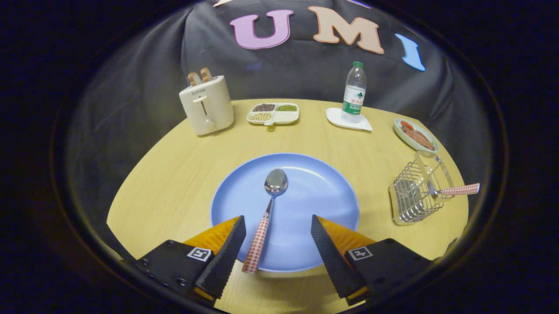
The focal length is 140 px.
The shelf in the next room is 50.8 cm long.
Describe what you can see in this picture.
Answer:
A wooden table holds a blue plate with a spoon on it, a toaster with bread, a divided dish of food, a bottle, a plate of food and a wire basket, with colourful letters on a dark backdrop behind.
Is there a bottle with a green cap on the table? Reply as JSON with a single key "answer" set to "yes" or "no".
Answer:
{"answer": "yes"}
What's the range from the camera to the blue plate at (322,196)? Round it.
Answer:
About 21 cm.
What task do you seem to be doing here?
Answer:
Handling the spoon on the plate
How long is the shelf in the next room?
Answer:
The shelf in the next room is 50.8 cm long.
